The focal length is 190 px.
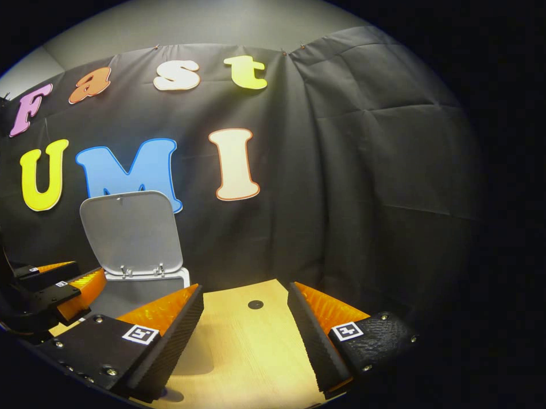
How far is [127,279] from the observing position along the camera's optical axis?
25.6 cm

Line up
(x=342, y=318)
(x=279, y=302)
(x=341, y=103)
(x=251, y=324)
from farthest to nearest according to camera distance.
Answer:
(x=341, y=103) → (x=279, y=302) → (x=251, y=324) → (x=342, y=318)

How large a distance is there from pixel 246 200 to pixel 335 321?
0.60 metres

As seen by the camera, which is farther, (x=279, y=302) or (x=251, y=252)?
(x=251, y=252)

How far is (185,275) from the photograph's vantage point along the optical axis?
297 mm

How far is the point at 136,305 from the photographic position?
0.27 meters

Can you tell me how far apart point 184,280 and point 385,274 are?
0.73 meters

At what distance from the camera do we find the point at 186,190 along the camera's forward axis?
546mm

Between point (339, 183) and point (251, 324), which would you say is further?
point (339, 183)

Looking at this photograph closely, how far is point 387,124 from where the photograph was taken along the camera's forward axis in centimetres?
54.2

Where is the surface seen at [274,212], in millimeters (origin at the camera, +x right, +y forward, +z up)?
(7, 728, -36)

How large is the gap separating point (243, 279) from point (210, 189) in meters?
0.42

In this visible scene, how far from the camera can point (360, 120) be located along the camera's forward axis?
62.0 cm

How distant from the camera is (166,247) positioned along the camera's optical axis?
0.30m

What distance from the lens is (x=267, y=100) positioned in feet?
2.20

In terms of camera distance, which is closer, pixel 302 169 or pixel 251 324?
pixel 251 324

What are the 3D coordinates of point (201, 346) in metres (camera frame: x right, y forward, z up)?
(-0.171, 0.326, -0.439)

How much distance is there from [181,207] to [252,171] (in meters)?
0.29

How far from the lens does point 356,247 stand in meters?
0.70

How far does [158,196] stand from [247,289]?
0.56 meters

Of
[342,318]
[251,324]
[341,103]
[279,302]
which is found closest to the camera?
[342,318]

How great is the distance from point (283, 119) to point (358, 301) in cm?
97.9

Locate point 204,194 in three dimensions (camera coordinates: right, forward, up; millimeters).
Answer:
(-224, 578, 40)
